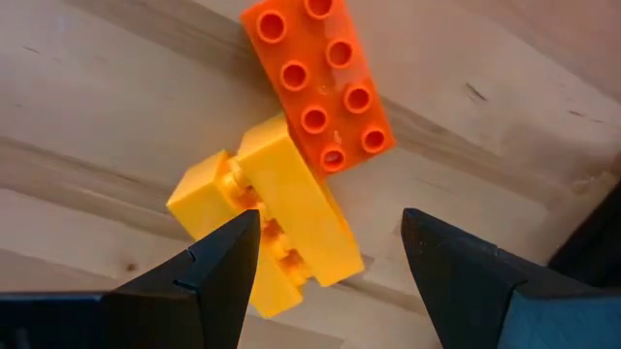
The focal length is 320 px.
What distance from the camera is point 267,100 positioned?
0.125m

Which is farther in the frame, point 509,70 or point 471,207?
point 471,207

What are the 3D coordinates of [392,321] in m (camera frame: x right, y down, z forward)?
(0.048, 0.084, 0.180)

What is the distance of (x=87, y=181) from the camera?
0.132 m

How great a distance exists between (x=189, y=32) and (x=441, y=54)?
3.77 inches

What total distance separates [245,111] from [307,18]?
0.046m

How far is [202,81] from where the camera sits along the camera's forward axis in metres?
0.120

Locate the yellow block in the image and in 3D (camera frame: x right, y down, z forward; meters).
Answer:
(277, 218), at (-0.011, 0.015, 0.110)

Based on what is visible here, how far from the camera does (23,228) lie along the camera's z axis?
138 mm

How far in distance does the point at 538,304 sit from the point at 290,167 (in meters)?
0.071

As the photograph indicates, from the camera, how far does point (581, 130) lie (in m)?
0.142

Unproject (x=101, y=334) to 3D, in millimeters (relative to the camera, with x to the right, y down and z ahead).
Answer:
(-24, 18, 36)

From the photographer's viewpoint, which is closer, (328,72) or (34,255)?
(328,72)

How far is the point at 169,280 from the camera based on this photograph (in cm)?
6.1

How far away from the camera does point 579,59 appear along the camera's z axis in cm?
13.0

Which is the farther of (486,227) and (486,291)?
(486,227)

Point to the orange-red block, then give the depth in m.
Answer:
[323,82], 0.101 m

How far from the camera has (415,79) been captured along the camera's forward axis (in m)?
0.127
